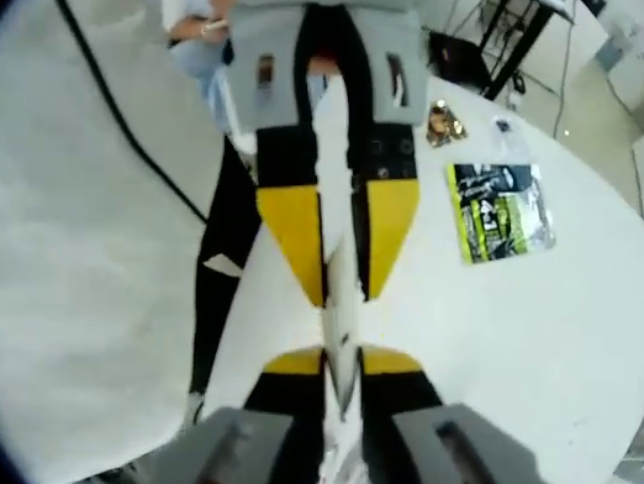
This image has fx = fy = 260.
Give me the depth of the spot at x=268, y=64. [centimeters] around 7.7 cm
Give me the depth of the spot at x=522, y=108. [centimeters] around 104.6 cm
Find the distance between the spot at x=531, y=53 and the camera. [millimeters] around 901 mm
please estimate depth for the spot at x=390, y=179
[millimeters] around 87 mm
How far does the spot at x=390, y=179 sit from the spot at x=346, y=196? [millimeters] around 179 mm
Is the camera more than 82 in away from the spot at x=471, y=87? no
